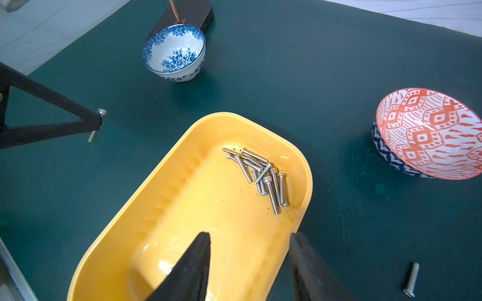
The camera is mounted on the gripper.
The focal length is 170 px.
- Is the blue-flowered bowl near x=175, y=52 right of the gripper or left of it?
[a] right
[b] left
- [b] left
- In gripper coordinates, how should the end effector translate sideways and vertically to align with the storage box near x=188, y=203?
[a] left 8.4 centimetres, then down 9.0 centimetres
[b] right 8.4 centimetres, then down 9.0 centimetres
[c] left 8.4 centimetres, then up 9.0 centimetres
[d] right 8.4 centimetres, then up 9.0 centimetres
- [a] left 8.4 centimetres, then down 9.0 centimetres
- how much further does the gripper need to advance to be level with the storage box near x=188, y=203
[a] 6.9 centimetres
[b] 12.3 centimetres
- [b] 12.3 centimetres
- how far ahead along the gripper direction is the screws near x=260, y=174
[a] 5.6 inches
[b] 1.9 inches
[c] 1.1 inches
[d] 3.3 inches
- [a] 5.6 inches
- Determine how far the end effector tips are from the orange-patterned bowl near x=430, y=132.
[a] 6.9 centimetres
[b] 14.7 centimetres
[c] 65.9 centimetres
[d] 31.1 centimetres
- [d] 31.1 centimetres
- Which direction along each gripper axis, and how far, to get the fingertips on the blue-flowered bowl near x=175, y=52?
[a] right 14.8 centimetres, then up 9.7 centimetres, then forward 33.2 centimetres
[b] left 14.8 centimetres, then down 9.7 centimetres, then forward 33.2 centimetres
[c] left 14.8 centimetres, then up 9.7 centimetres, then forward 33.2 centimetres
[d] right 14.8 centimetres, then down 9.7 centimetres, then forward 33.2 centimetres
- [c] left 14.8 centimetres, then up 9.7 centimetres, then forward 33.2 centimetres
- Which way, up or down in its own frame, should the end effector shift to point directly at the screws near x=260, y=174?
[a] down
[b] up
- [a] down
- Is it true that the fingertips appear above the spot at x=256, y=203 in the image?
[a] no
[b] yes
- [a] no
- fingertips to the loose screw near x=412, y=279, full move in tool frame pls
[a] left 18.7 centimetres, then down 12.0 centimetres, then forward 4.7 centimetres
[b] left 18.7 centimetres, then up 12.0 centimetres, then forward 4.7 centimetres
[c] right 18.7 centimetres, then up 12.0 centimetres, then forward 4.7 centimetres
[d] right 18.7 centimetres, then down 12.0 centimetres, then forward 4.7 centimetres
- [d] right 18.7 centimetres, then down 12.0 centimetres, then forward 4.7 centimetres
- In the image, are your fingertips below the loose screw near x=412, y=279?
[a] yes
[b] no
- [b] no
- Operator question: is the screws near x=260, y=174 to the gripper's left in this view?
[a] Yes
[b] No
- [b] No
